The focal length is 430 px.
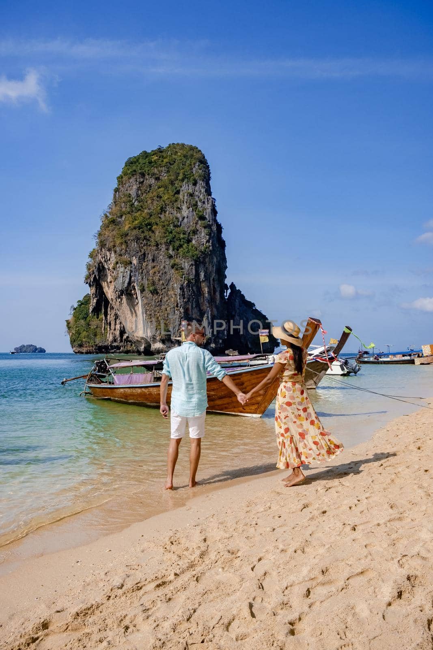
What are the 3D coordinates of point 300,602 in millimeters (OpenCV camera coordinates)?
(431, 1424, 2207)

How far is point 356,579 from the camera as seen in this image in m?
2.33

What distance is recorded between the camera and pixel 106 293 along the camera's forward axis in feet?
211

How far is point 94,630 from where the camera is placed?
7.22 feet

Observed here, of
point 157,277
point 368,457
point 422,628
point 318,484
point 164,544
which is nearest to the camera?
point 422,628

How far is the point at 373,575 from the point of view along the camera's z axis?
234 cm

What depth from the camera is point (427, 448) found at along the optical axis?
541 centimetres

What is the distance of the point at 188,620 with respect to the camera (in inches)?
85.7

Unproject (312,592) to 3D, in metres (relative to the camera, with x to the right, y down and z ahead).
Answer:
(0.51, 1.42, 2.28)

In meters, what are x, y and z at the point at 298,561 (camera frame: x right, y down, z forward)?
(0.50, 1.44, 2.62)

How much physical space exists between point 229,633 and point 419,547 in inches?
50.0

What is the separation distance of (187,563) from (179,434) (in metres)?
2.10

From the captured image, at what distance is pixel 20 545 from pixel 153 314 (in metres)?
53.6

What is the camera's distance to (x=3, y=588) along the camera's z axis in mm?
2889

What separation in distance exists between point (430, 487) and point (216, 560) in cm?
201

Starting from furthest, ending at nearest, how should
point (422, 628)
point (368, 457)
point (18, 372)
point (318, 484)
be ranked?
point (18, 372)
point (368, 457)
point (318, 484)
point (422, 628)

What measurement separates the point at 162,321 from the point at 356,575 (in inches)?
2139

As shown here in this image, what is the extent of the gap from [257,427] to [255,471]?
3.97 m

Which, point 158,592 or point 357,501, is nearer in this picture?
point 158,592

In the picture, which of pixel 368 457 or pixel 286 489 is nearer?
pixel 286 489

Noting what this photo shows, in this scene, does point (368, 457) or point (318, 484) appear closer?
point (318, 484)

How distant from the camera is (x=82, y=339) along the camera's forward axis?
7631 centimetres

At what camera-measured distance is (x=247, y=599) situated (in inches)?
89.9
